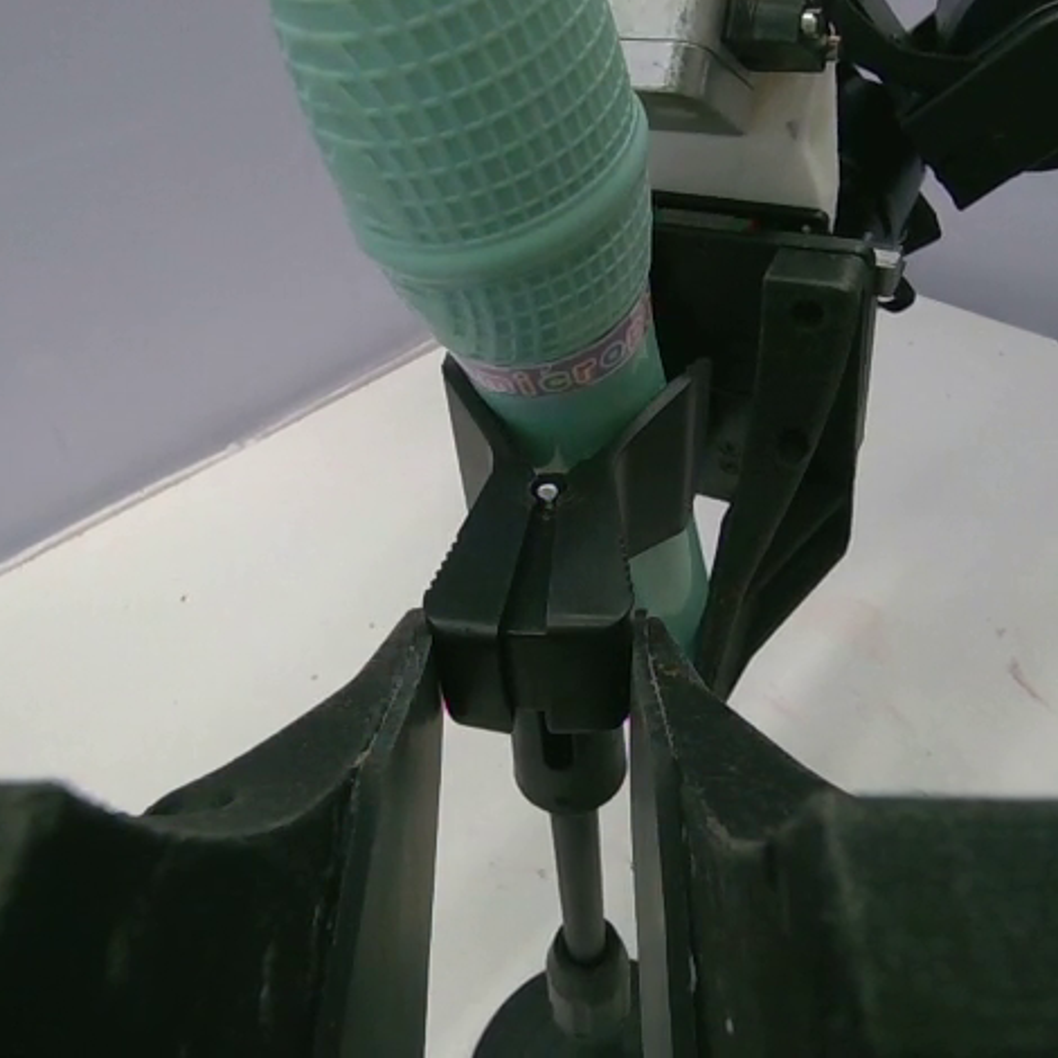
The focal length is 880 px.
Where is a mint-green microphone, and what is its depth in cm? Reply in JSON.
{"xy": [473, 111], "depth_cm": 10.8}
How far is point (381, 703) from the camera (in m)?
0.104
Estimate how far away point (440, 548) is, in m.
0.596
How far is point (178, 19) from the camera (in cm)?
55.7
